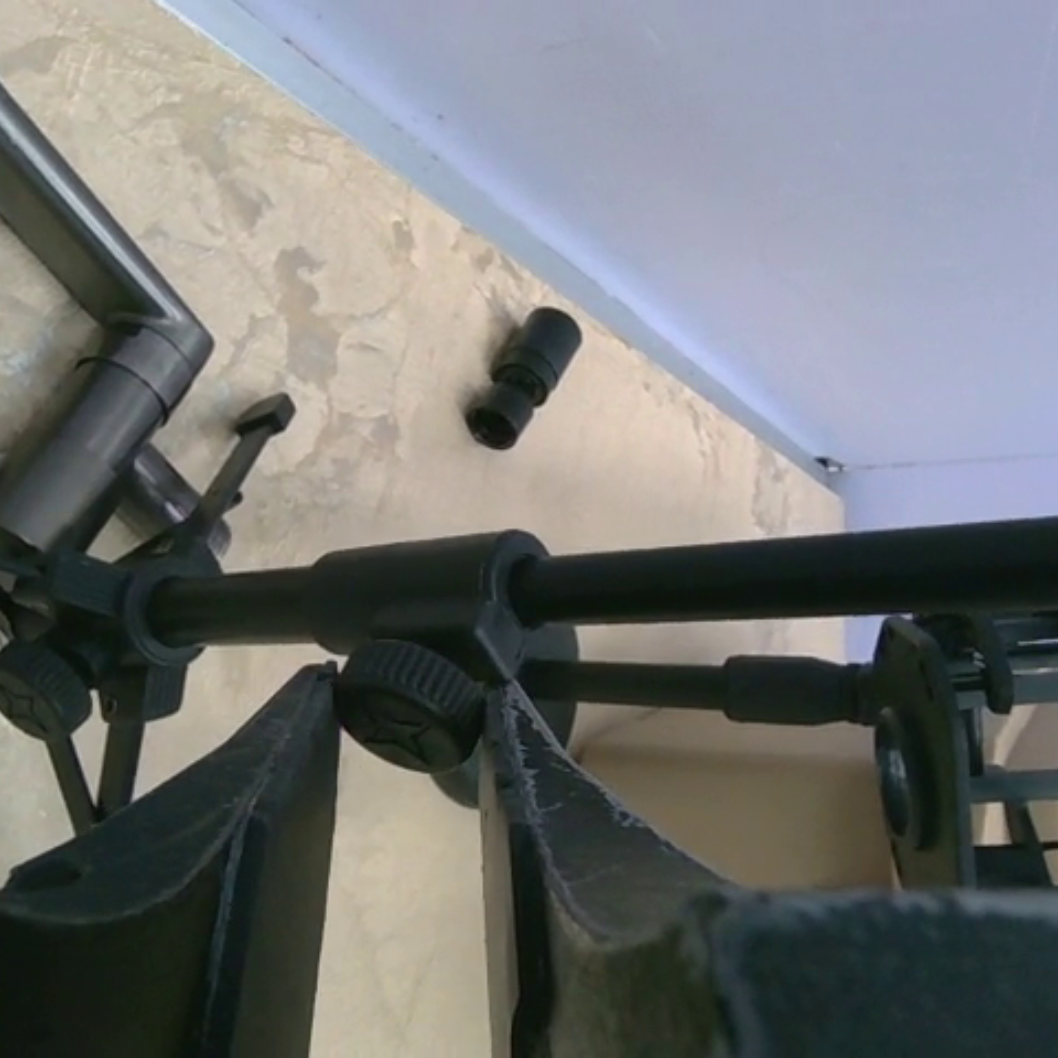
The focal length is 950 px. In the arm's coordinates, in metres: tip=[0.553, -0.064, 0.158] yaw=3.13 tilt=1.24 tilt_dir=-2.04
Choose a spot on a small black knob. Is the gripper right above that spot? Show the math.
Small black knob: pixel (411, 704)
Spot straight below the gripper: (104, 692)
Error right in the picture ~ -0.010 m (as if seen from straight overhead; perspective puts the point's pixel right of the landing spot)
Error up in the picture ~ -0.002 m
Picture right, in the arm's axes = (cos(yaw), sin(yaw)) = (cos(3.13), sin(3.13)) = (-1.000, 0.012)
Picture up, in the arm's axes = (-sin(yaw), cos(yaw)) = (-0.012, -1.000)
Move = error right * picture right + error up * picture up = -0.010 * (-1.000, 0.012) + (-0.002) * (-0.012, -1.000) = (0.010, 0.002) m
New position = tip + move = (0.553, -0.064) + (0.010, 0.002) = (0.563, -0.062) m
Distance to move = sqrt(0.010**2 + 0.002**2) = 0.010 m
Lined up (within 0.02 m)? 0.010 < 0.02, so yes
